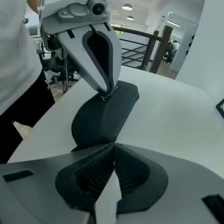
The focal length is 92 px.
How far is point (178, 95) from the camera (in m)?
0.315
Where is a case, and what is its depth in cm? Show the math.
Location: (103, 116)
Endpoints: (83, 104), (123, 125)
Size in pixels = √((123 - 83)² + (125 - 104)²) = 45 px
True size ≈ 6.8 cm
Distance = focal length · true size / size in pixels = 92 · 6.8 / 45 = 13.9 cm
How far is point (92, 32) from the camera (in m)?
0.115
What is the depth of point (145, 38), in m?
1.807
